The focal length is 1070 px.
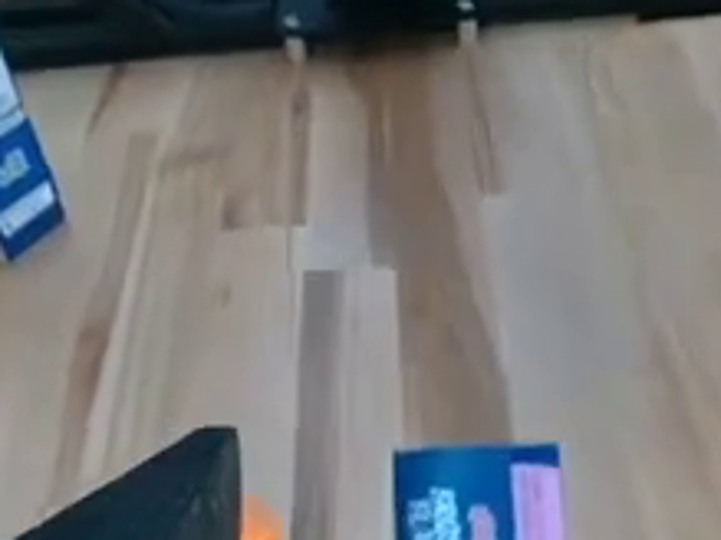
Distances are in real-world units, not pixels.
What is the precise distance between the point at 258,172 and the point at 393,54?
0.138 m

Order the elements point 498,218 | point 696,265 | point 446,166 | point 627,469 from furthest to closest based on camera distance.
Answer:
point 446,166, point 498,218, point 696,265, point 627,469

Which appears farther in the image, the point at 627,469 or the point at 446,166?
the point at 446,166

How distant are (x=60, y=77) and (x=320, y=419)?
0.352 metres

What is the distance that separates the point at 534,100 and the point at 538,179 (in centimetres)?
7.7

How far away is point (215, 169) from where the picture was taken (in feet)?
1.955

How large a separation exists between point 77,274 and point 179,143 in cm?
11.7

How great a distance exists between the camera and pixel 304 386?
46.3cm

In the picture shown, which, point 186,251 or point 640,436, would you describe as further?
point 186,251

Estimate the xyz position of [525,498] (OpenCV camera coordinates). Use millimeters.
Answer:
(39, 54, 253)

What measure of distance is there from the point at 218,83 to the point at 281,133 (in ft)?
0.246

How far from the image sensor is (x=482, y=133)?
1.955 ft

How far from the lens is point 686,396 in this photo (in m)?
0.434

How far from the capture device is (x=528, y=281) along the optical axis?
498 mm

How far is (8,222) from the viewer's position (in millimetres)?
538

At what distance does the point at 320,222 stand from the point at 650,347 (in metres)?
0.181

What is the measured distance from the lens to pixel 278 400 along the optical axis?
1.507 ft

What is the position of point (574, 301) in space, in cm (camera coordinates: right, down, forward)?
(9.8, 1.4, 48.5)

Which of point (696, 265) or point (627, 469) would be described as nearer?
point (627, 469)

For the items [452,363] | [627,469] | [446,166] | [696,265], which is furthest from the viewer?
[446,166]

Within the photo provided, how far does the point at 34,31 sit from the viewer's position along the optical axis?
2.336 feet

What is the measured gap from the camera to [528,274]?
0.500 metres

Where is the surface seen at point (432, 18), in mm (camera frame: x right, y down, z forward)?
(46, -158, 673)
